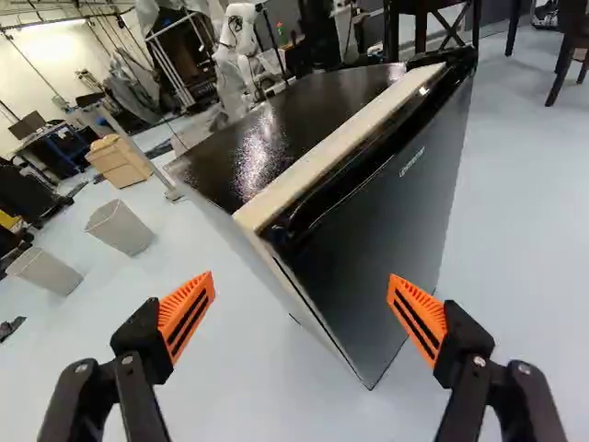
What's the depth of the fridge at x=391, y=221 in this frame, in centimetres?
33.7
Tell me how far into the scene the spot at pixel x=74, y=340 sits, measured from the camera. I need it in centimetres.
128.7
Less than 44 cm from the camera: is that where the spot at pixel x=357, y=171 is?
Yep.
Judging by depth only, is the spot at pixel x=499, y=50 nearer to the viewer than the spot at pixel x=134, y=389?
Nope.
Which is nearer to us in this shot, the spot at pixel x=269, y=78 or the spot at pixel x=205, y=238?
spot at pixel x=205, y=238
What's the depth of the spot at pixel x=364, y=246 in this frame, in centimetres?
30.9
